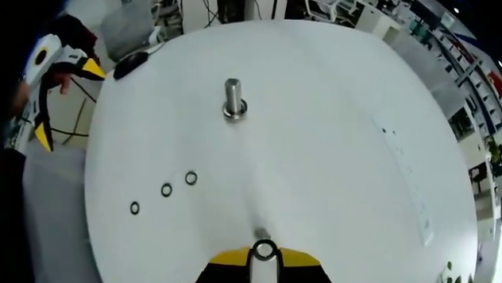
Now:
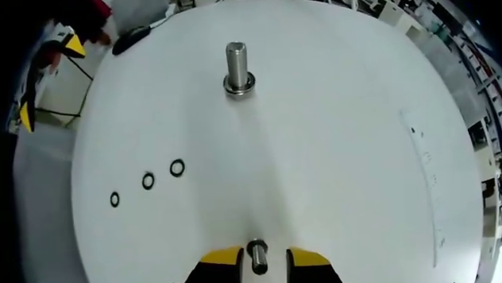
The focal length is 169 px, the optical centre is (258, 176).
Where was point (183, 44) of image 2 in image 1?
[180, 70]
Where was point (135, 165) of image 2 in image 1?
[149, 178]
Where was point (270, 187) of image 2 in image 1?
[265, 190]
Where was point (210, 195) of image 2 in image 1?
[218, 199]
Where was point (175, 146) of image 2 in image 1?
[183, 161]
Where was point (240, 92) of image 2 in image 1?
[236, 116]
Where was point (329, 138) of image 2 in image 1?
[309, 148]
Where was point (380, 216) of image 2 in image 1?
[359, 207]
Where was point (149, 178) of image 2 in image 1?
[164, 189]
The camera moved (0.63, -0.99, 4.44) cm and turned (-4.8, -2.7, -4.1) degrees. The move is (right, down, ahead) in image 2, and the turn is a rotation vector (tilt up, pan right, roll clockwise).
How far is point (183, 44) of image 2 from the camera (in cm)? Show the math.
In image 1: (180, 70)
Lens distortion: too large to triangulate
Depth by eye ≈ 20.5 cm
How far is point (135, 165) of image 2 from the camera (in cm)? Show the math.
In image 1: (149, 178)
Lens distortion: too large to triangulate
Depth by eye ≈ 16.0 cm
